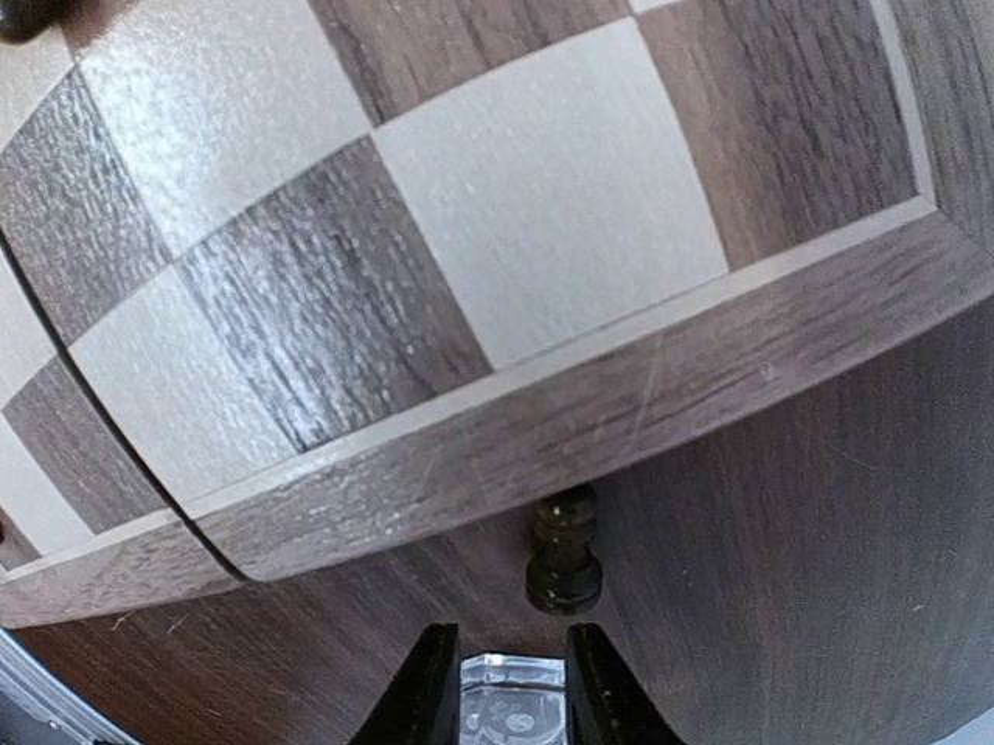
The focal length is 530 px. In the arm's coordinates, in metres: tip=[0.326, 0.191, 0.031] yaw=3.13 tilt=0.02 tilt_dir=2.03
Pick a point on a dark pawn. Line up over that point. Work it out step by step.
Dark pawn: at (563, 551)
Where the gripper would land: (511, 568)
Gap right in the picture ≈ 0.010 m
Gap up in the picture ≈ 0.014 m
Picture right, in the arm's axes = (cos(yaw), sin(yaw)) = (cos(3.13), sin(3.13)) = (-1.000, 0.012)
Picture up, in the arm's axes = (-sin(yaw), cos(yaw)) = (-0.012, -1.000)
Move = gap right × picture right + gap up × picture up = 0.010 × (-1.000, 0.012) + 0.014 × (-0.012, -1.000) = (-0.010, -0.014) m
New position = tip + move = (0.326, 0.191) + (-0.010, -0.014) = (0.316, 0.177) m
Distance to move = √((-0.010)² + (-0.014)²) = 0.017 m
Lined up to begin with (within 0.02 m)? 0.017 < 0.02, so yes
